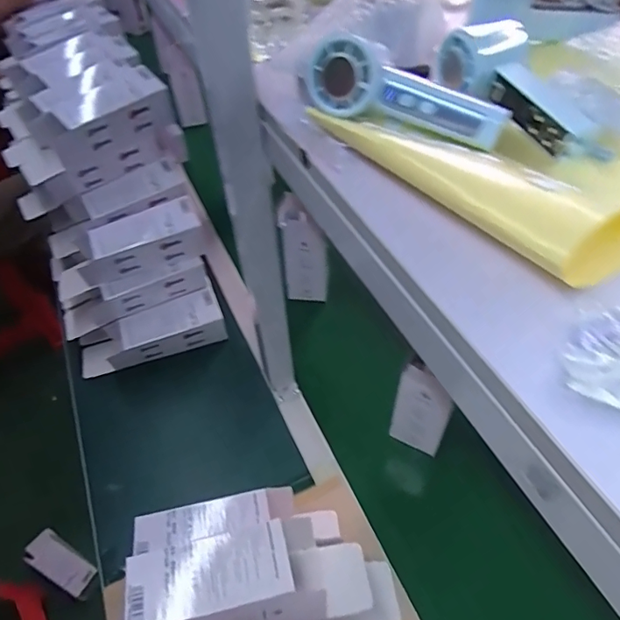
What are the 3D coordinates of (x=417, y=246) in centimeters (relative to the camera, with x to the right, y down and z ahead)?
(6.6, -3.9, 30.4)

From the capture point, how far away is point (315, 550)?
0.574 meters

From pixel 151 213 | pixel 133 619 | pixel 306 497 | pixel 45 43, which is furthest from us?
pixel 45 43

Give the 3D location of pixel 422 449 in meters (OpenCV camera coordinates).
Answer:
(0.166, 0.206, 0.726)

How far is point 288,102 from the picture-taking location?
1.470 feet

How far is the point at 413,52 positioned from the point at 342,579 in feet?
1.846

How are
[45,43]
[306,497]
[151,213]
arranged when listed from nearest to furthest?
1. [306,497]
2. [151,213]
3. [45,43]

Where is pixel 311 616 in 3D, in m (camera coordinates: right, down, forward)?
(0.001, 0.326, 0.523)

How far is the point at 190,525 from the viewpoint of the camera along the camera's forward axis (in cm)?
60.4

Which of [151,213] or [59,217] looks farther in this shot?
[59,217]

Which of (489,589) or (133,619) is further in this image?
(489,589)

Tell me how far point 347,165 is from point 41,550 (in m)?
1.462

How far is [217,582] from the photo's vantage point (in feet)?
1.621

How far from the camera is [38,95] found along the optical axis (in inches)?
33.07

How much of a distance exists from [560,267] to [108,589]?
0.658 meters

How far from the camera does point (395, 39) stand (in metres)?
0.449

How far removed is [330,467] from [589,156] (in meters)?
0.521

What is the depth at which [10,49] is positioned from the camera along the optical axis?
101.6 cm

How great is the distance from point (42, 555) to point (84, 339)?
83.4 centimetres

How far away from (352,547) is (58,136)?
72.9 centimetres

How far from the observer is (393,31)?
444 millimetres

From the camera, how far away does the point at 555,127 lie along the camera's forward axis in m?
0.362
